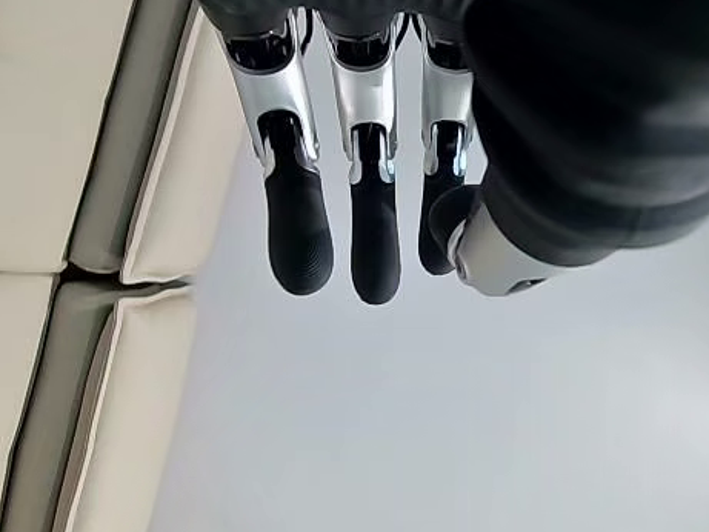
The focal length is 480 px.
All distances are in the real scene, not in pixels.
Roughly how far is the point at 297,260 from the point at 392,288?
0.038 metres

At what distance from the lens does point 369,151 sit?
156 mm

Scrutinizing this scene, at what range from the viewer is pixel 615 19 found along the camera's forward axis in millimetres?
48

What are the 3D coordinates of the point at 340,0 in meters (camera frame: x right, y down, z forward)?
(-0.002, -0.044, 0.081)

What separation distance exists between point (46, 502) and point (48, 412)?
135 mm

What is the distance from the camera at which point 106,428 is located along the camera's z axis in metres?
0.799

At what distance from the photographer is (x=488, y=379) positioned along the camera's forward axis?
843 mm

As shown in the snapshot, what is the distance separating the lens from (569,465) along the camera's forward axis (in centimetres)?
82.7

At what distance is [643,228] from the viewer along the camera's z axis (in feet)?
0.216

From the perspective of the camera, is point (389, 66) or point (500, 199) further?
point (389, 66)

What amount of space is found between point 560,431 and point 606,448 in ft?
0.297

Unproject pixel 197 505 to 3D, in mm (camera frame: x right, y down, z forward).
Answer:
(-268, 414, 868)

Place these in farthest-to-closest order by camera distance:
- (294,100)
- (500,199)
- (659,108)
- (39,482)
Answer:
(39,482), (294,100), (500,199), (659,108)

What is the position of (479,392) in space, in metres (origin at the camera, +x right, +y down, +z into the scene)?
(0.224, 0.228, 0.842)

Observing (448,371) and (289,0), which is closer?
(289,0)

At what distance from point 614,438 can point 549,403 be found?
13.5 cm

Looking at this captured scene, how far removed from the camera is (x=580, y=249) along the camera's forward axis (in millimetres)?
74

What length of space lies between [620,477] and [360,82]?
940 mm

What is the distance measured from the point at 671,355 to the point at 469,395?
0.386 metres

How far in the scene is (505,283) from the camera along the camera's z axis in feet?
0.328

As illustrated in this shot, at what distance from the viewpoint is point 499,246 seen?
9.1 centimetres

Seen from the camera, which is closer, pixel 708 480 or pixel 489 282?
pixel 489 282

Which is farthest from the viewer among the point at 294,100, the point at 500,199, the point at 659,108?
the point at 294,100
